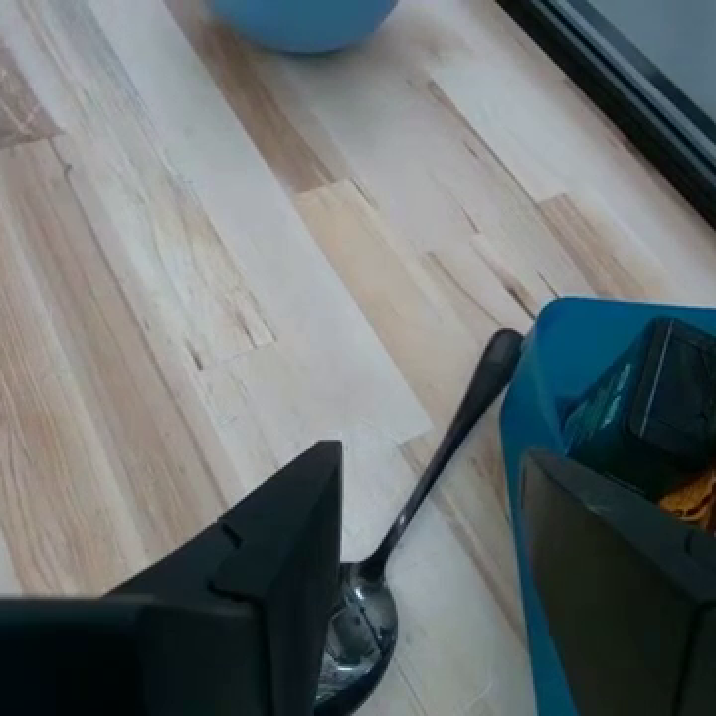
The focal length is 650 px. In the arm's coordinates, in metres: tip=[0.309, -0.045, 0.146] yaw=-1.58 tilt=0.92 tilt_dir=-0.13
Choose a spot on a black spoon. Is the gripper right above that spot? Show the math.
Black spoon: at (362, 619)
Spot straight below the gripper: (343, 621)
Offset right in the picture: about 0.007 m
Offset up in the picture: about 0.002 m
Picture right, in the arm's axes = (cos(yaw), sin(yaw)) = (cos(-1.58), sin(-1.58)) = (-0.009, -1.000)
Picture up, in the arm's axes = (-sin(yaw), cos(yaw)) = (1.000, -0.009)
Move = offset right * picture right + offset up * picture up = 0.007 * (-0.009, -1.000) + 0.002 * (1.000, -0.009) = (0.002, -0.007) m
Target = tip + move = (0.309, -0.045) + (0.002, -0.007) = (0.311, -0.052) m
Length of the move = sqrt(0.002^2 + (-0.007)^2) = 0.007 m
Lined up (within 0.02 m)? 0.007 < 0.02, so yes
